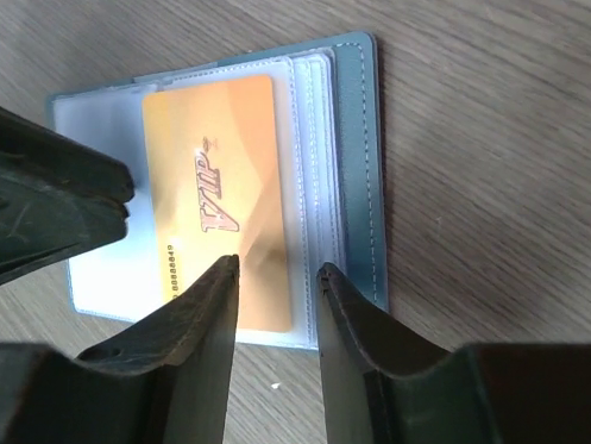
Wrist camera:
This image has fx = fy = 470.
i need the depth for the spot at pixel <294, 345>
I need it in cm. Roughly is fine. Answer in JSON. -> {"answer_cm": 16}
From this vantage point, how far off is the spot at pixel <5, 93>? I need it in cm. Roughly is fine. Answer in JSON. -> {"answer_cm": 24}
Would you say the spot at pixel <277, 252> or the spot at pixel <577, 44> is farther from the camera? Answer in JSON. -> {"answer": "spot at pixel <277, 252>"}
